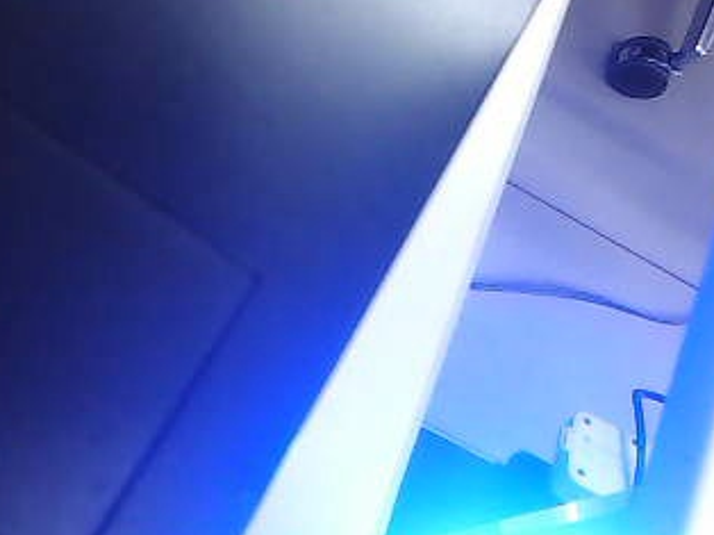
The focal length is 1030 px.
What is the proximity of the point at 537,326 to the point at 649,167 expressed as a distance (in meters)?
0.24

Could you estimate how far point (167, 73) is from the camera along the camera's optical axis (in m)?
0.11

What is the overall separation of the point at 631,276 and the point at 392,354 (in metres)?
0.99

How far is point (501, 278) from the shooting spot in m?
1.08

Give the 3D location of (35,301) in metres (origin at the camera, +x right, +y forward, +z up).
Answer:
(-0.032, 0.102, -0.003)

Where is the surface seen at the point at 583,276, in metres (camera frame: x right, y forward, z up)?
(0.241, 1.113, -0.009)

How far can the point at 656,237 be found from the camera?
1.15 metres

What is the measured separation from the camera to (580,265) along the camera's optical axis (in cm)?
111.5

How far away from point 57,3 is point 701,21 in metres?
1.21

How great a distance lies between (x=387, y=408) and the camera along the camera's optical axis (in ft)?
0.58

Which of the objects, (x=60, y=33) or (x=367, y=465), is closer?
(x=60, y=33)

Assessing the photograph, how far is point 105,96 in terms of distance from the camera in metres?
0.11

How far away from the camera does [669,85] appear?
1214mm

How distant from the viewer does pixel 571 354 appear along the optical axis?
3.552ft

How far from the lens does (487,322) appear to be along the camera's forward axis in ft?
3.50

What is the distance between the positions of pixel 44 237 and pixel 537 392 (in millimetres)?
987

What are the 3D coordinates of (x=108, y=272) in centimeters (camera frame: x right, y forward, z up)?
(-2.6, 10.5, 0.0)

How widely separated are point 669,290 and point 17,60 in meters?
1.10

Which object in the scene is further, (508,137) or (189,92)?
(508,137)
